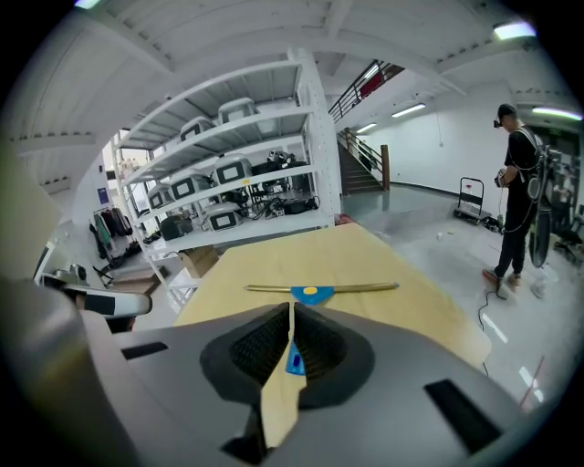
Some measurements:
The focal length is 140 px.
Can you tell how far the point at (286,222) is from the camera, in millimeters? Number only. 1184
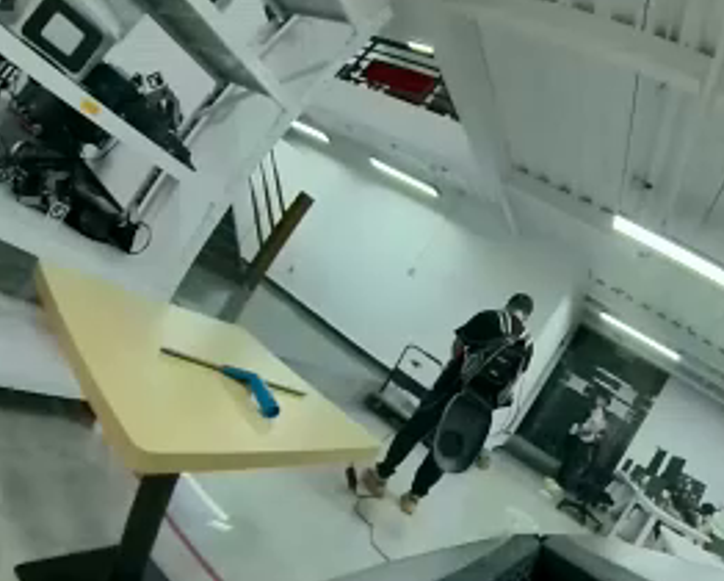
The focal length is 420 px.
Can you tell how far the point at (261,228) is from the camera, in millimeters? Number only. 5637
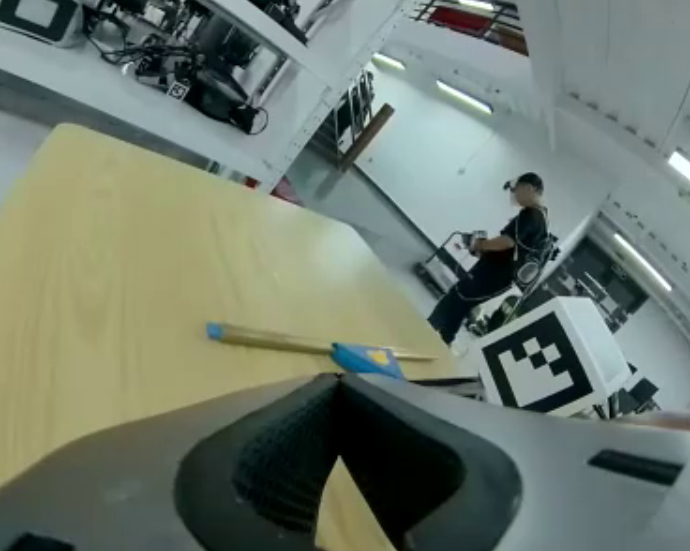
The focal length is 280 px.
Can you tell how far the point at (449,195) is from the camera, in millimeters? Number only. 4416
